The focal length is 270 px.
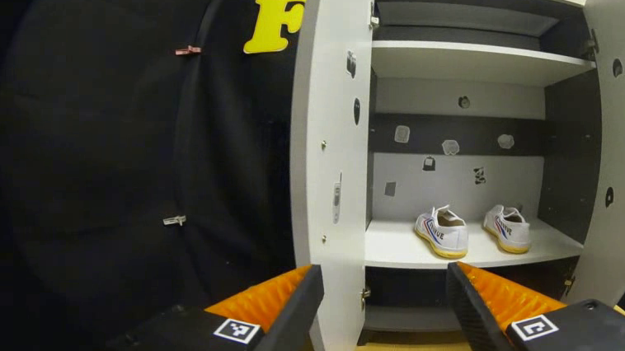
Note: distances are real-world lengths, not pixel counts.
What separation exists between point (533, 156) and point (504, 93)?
22.8cm

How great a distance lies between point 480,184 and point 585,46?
0.502 meters

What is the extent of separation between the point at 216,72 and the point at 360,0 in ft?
2.657

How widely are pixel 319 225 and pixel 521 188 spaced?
664 millimetres

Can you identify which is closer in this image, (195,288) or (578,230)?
(578,230)

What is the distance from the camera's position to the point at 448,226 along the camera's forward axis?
0.497 meters

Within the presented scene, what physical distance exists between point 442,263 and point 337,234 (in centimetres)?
26.6

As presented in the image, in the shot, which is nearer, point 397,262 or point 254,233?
point 397,262

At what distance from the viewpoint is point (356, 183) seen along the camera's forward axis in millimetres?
365

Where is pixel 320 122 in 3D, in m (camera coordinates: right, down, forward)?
(0.006, -0.050, 0.217)

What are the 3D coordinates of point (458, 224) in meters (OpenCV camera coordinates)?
(0.293, 0.126, 0.480)

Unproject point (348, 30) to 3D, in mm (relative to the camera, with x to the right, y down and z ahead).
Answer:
(32, -187, 259)

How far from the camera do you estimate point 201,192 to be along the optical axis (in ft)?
3.192

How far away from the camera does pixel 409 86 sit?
633 mm

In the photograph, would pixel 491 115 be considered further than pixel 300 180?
Yes

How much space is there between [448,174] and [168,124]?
97.8 centimetres

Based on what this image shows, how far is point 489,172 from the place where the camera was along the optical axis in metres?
0.599

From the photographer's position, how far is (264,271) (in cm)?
101.0

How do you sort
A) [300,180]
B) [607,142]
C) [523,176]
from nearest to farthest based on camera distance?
[300,180], [607,142], [523,176]

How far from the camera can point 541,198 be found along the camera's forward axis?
1.747 feet

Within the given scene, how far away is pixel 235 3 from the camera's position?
91.1 cm

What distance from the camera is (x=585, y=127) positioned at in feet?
1.057

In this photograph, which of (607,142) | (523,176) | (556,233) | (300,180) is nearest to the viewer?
(300,180)
